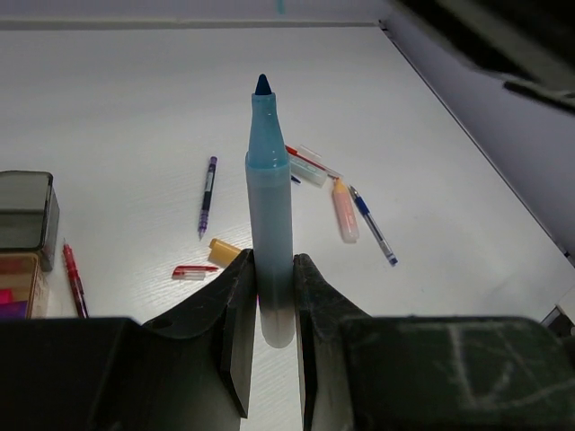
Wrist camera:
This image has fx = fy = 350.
which is nearer, pixel (x=337, y=255) or pixel (x=533, y=237)
A. pixel (x=337, y=255)
B. pixel (x=533, y=237)
=> A
which is nearer, pixel (x=66, y=82) or pixel (x=46, y=333)
A. pixel (x=46, y=333)
B. pixel (x=66, y=82)
=> A
which is nearer, pixel (x=225, y=275) or pixel (x=5, y=189)
A. pixel (x=225, y=275)
B. pixel (x=5, y=189)
=> A
Camera distance of pixel (x=525, y=234)?
A. 106.3 cm
B. 66.1 cm
=> B
how far apart pixel (x=66, y=82) and pixel (x=525, y=234)
A. 123.1 cm
B. 79.2 cm
C. 297.4 cm
D. 191.3 cm
=> B
